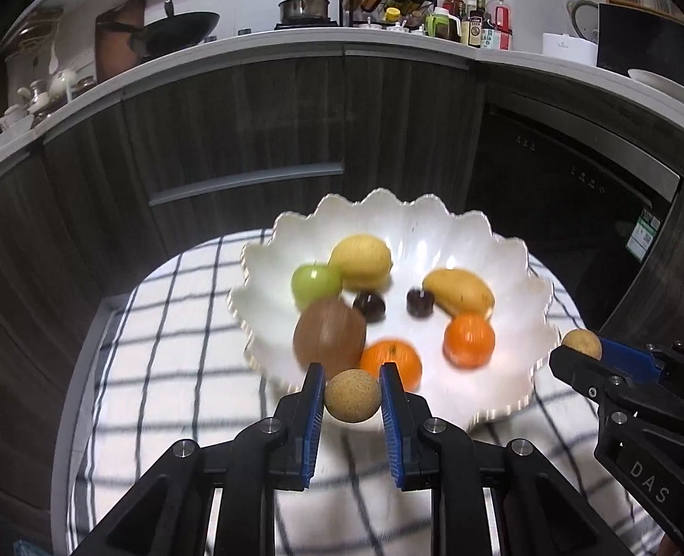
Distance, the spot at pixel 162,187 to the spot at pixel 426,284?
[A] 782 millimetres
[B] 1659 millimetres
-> [A] 782 millimetres
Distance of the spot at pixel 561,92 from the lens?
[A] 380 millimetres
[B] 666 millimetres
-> [A] 380 millimetres
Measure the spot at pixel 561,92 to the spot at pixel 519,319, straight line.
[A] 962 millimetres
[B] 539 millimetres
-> [B] 539 millimetres
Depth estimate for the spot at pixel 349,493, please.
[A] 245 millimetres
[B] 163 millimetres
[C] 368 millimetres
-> [B] 163 millimetres
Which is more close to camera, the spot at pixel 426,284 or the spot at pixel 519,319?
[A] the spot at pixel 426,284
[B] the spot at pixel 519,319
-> [B] the spot at pixel 519,319
